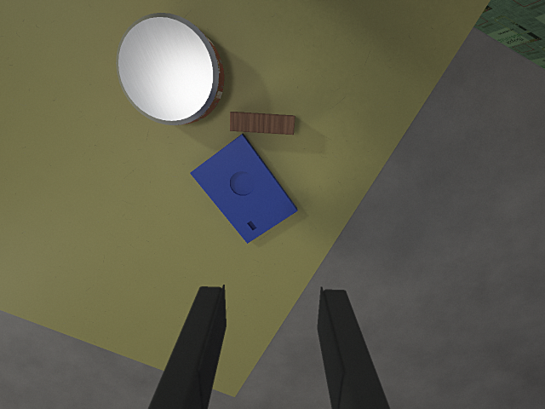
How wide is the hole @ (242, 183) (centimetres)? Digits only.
2.6
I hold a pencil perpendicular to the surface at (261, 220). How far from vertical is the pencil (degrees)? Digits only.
0
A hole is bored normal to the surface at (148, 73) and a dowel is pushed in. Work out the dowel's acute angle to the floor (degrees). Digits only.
90
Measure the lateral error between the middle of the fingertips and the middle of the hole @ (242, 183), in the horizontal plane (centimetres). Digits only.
3.4
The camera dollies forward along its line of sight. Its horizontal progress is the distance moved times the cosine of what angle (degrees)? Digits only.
71
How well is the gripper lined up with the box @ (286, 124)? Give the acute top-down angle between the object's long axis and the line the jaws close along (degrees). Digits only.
2
